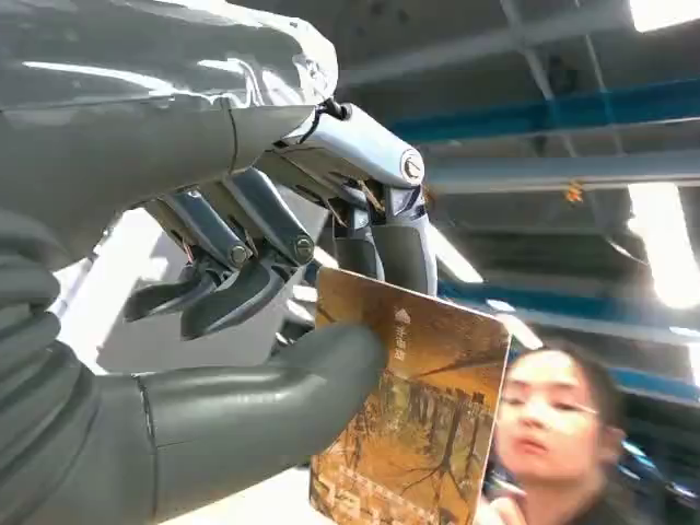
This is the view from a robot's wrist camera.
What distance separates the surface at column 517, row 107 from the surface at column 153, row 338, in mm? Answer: approx 2250 millimeters
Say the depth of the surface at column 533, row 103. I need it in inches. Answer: 89.9 inches.
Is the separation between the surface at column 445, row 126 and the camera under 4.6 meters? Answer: Yes.
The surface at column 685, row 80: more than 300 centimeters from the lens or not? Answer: No.
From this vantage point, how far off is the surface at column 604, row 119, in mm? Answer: Looks like 2041 millimeters.
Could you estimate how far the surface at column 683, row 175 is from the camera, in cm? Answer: That's 205.4 centimeters.
